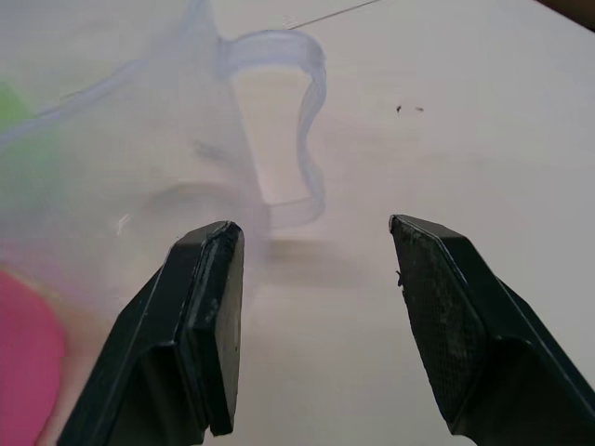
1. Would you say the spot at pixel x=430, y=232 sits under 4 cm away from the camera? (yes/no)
no
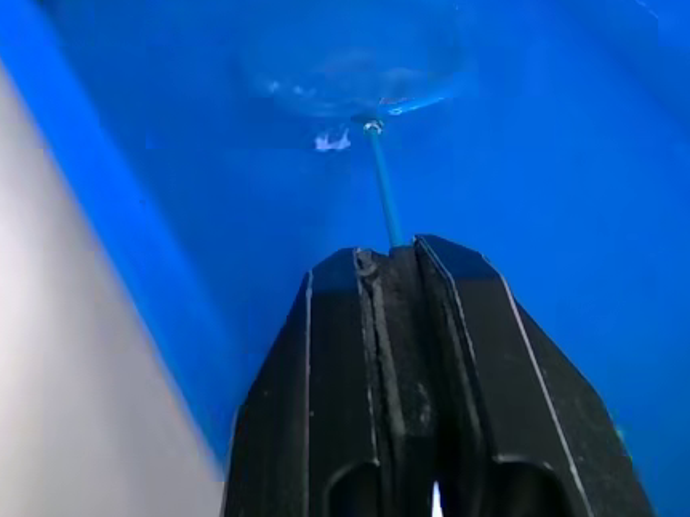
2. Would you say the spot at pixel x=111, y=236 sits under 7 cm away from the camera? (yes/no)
no
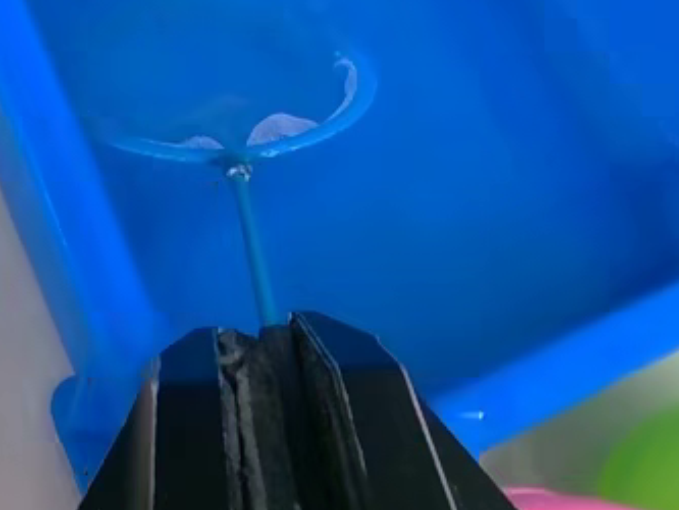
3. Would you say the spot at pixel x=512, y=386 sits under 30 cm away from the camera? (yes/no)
yes
